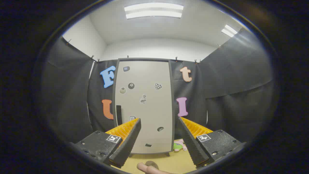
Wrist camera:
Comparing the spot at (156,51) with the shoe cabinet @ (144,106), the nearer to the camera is the shoe cabinet @ (144,106).
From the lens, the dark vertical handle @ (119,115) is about 398 mm away.
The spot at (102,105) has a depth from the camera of 884 mm.
